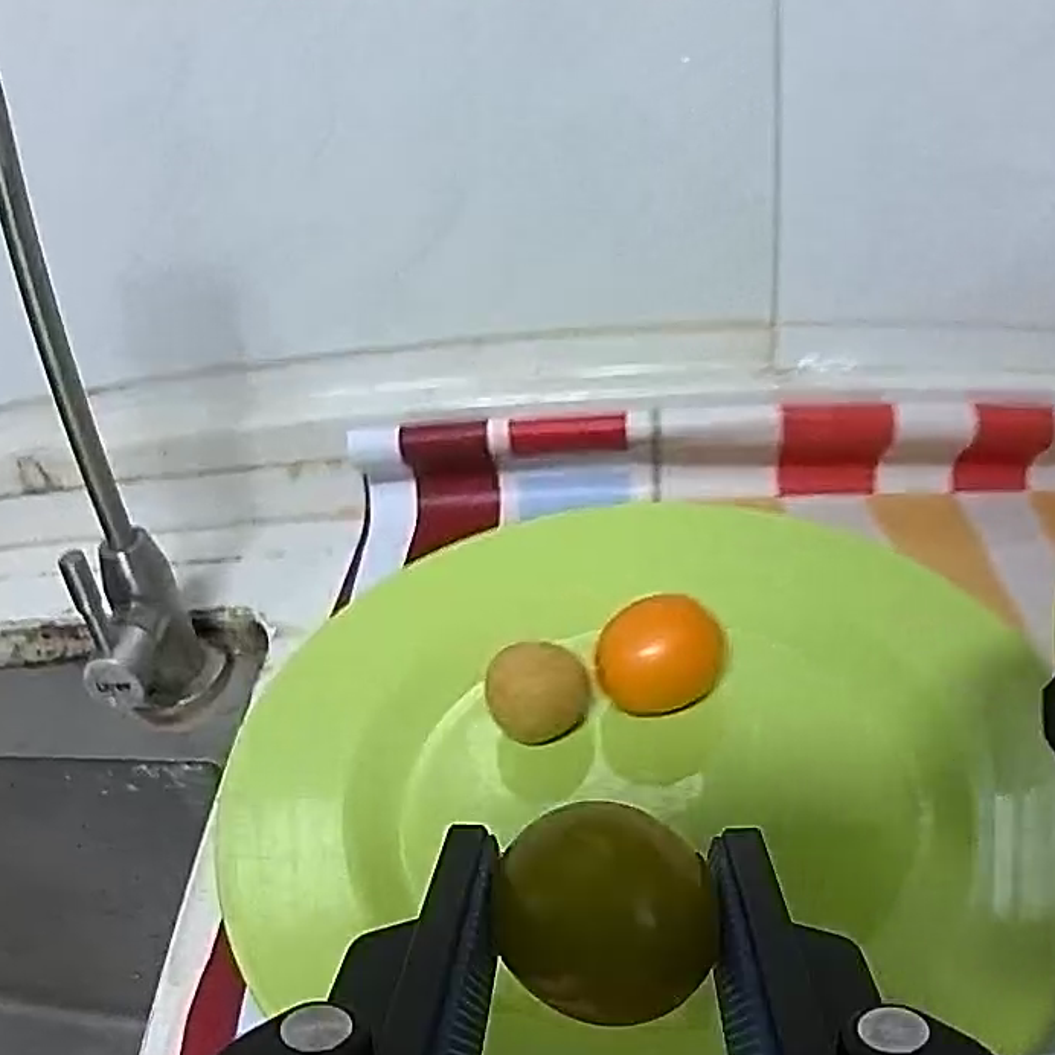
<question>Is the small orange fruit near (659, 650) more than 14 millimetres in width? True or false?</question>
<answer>true</answer>
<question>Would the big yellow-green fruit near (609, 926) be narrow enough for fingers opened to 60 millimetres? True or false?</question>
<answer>true</answer>
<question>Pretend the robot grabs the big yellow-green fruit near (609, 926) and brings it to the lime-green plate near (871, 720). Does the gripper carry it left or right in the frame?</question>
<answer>right</answer>
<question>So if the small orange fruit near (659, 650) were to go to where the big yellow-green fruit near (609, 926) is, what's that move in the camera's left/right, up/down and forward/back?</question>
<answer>14 millimetres to the left / 26 millimetres down / 146 millimetres back</answer>
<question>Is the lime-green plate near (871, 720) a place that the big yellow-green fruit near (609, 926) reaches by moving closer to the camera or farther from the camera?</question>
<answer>farther</answer>
